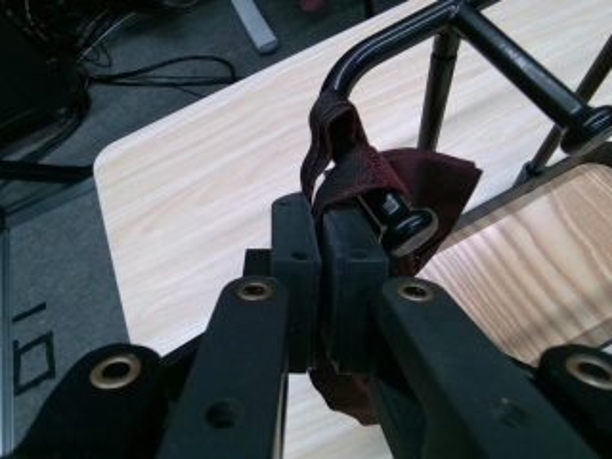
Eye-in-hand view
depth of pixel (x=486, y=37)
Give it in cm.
11.1 centimeters
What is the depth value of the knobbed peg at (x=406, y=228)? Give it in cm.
8.6 centimeters
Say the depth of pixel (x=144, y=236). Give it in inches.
13.0 inches
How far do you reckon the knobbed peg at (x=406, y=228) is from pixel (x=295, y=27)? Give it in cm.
138.5 centimeters
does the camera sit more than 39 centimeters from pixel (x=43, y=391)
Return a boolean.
True
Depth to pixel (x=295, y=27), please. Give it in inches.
51.7 inches
